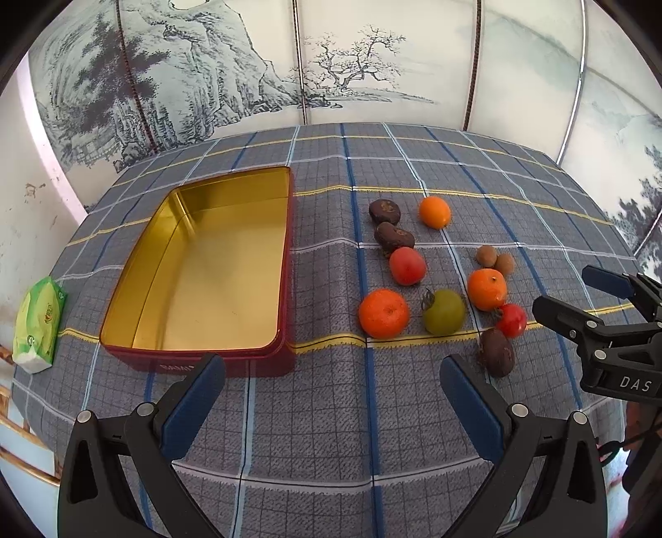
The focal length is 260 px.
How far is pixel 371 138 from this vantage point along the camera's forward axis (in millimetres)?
460

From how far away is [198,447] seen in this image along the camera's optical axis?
145 millimetres

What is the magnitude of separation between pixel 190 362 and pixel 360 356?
0.408ft

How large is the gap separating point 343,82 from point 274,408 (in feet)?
2.43

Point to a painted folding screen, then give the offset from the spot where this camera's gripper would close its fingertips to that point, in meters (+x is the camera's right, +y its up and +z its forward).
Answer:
(331, 62), offset (-0.002, 0.615, 0.360)

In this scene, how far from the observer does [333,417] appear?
151 mm

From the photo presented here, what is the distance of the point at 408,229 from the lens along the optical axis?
282mm

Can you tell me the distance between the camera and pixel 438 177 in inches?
14.11

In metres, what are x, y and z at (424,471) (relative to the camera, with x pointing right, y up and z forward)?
(0.064, -0.134, 0.132)

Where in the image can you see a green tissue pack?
(39, 325)

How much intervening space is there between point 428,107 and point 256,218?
631 mm

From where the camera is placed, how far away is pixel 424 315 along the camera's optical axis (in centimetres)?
19.0

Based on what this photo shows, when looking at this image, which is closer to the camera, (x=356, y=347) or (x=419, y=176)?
(x=356, y=347)

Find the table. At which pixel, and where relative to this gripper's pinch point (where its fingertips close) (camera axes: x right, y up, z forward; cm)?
[331, 434], offset (0.0, -6.5, 1.4)

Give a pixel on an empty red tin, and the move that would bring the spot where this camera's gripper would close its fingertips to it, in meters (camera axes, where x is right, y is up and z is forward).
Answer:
(232, 352), offset (-0.062, -0.010, 0.015)

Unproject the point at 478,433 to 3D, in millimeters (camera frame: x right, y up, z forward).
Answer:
(49, -51, 64)

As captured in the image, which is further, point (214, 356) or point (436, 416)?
point (436, 416)

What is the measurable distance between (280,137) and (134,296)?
439 mm

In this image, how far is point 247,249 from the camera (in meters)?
0.27

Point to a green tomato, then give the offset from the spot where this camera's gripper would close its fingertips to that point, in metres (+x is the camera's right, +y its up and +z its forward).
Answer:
[444,312], offset (0.085, 0.011, 0.049)

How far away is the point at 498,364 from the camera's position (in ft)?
0.50

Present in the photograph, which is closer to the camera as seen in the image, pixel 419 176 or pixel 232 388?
pixel 232 388
